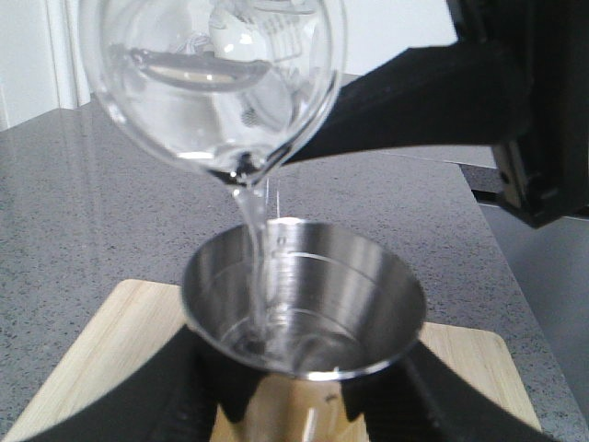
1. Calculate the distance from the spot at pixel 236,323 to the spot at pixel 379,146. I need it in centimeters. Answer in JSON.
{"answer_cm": 5.3}
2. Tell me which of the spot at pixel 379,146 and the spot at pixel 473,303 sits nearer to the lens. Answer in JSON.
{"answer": "spot at pixel 379,146"}
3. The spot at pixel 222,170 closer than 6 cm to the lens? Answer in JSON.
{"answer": false}
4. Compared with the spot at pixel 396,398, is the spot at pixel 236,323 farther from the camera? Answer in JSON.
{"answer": true}
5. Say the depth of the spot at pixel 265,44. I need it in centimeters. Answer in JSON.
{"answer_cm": 9.4}
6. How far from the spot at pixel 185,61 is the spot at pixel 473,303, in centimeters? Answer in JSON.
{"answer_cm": 35.6}
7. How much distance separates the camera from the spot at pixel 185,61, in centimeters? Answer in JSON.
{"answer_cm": 8.9}
